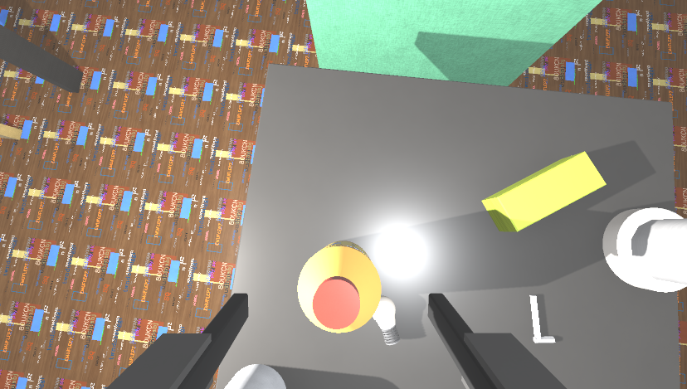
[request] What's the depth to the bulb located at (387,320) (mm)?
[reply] About 290 mm from the camera.
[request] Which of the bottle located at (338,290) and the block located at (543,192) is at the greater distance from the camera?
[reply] The farther one is the block.
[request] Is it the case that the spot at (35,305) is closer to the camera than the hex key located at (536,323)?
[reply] No
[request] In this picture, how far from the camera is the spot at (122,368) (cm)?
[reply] I'd estimate 112.3 cm.
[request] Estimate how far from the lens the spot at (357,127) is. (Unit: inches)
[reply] It's 13.5 in away.
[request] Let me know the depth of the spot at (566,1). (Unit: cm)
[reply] It's about 48.2 cm away.
